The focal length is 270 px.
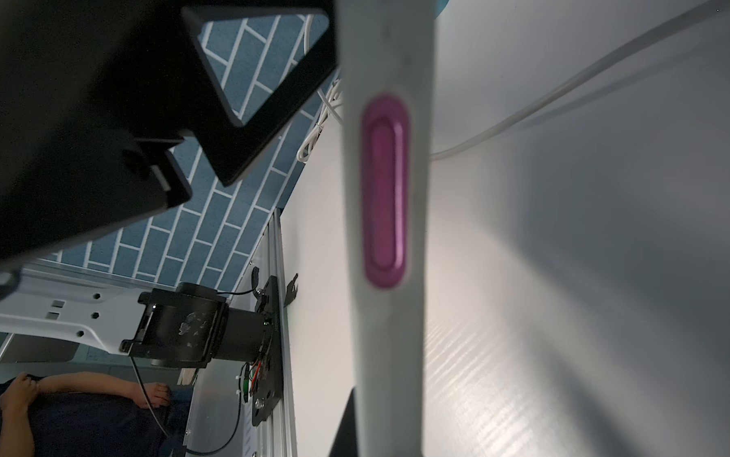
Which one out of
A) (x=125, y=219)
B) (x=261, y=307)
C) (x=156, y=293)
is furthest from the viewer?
(x=261, y=307)

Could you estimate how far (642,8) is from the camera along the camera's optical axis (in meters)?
0.130

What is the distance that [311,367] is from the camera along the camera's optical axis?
271 millimetres

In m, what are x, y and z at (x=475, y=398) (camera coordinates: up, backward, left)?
(-0.078, -0.131, -0.055)

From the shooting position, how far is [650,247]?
9.9cm

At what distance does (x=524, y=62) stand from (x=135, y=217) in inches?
8.44

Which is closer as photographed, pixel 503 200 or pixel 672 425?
pixel 672 425

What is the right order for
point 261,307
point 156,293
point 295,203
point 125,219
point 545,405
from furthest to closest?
point 295,203 > point 261,307 > point 156,293 > point 545,405 > point 125,219

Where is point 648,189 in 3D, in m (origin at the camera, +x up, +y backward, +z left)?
(0.014, -0.105, -0.110)

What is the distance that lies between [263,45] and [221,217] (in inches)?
12.78

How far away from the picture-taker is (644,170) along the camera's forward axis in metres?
0.109

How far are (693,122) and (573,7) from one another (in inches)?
3.94

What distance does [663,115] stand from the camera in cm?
11.0

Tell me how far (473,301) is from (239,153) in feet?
0.433

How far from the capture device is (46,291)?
0.248 meters

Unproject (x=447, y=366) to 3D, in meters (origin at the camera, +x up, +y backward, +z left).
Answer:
(-0.072, -0.149, -0.046)

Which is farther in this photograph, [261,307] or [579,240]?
[261,307]

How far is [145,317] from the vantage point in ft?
0.920

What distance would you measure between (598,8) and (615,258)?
0.422 ft

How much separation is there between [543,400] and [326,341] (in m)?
0.193

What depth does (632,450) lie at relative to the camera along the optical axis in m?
0.086

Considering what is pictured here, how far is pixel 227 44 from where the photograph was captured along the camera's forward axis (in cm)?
46.5
